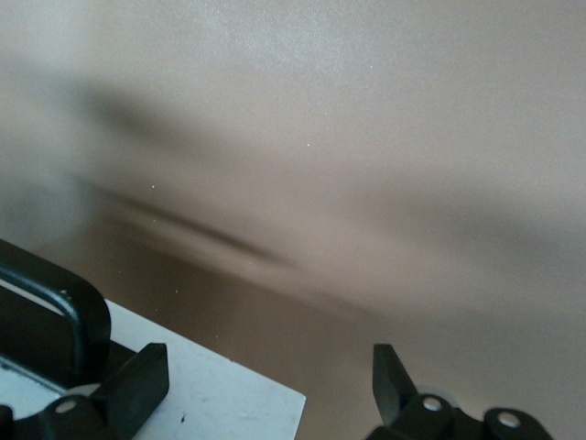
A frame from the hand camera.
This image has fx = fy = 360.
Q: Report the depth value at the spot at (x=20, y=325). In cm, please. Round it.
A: roughly 15 cm
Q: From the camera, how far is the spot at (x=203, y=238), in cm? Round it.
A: roughly 28 cm
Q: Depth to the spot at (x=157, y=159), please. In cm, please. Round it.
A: roughly 28 cm
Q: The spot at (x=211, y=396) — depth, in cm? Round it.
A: roughly 16 cm
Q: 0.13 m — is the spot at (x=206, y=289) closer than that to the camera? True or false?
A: false
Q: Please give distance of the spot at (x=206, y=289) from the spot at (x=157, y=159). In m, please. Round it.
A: roughly 0.11 m
